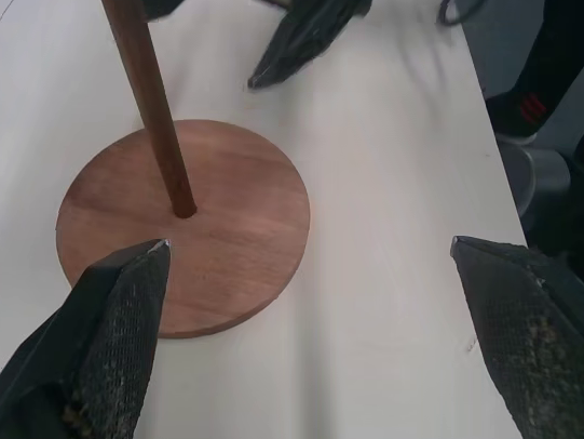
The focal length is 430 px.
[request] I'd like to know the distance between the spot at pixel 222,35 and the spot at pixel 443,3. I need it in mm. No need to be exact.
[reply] 196
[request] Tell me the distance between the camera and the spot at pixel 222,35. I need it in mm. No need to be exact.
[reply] 335
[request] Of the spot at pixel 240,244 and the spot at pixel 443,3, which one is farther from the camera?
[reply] spot at pixel 443,3
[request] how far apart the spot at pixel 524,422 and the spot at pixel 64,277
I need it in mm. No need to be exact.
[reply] 221
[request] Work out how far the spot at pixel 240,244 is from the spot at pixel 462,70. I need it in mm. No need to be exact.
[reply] 228
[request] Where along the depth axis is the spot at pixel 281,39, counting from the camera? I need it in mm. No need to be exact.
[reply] 221
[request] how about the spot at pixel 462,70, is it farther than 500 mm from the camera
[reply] Nope
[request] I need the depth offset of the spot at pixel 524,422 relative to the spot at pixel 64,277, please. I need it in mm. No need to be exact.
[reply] -149
